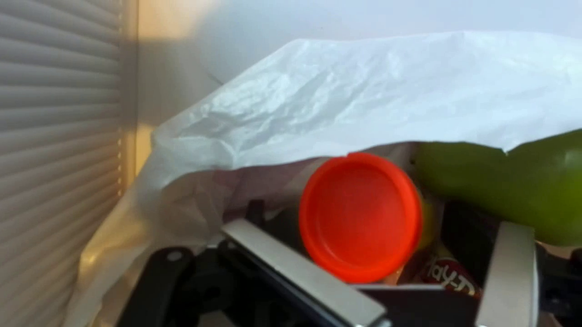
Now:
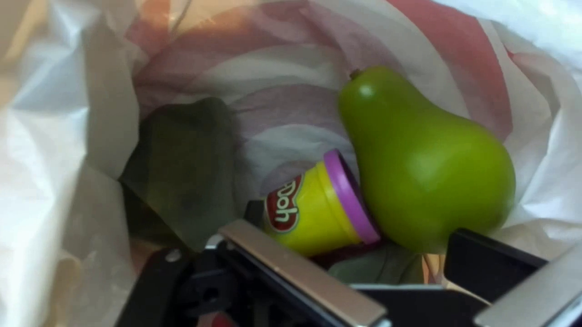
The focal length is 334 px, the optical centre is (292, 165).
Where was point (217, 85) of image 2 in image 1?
[295, 194]
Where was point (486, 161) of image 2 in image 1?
out of view
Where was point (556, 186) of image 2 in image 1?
out of view
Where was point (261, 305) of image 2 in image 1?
on the gripper
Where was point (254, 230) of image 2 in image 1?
on the gripper
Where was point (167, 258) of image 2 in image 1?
on the gripper
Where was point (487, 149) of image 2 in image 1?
out of view
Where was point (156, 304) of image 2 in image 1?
on the gripper
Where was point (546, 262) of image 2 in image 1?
on the gripper
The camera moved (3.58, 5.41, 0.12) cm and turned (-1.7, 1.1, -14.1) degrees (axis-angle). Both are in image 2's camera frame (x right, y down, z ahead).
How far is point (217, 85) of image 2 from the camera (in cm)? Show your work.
Same point in image 1: (295, 194)
Lens distortion: small
Without the rotation = (295, 194) rotated by (1.7, -1.1, 14.1) degrees = (283, 183)
Parallax in y = 183 - 85 = 98 px
Pixels from centre = 183 - 165 = 18 px
Depth = (focal length * move down - pixels from centre * move ahead) / parallax = (334 * 5.41 - 18 * 0.12) / 98 = (1806.94 - 2.16) / 98 = 1804.78 / 98 = 18.4 cm
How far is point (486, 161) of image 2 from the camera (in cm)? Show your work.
Same point in image 1: out of view, so can't triangulate
Depth: about 12.9 cm
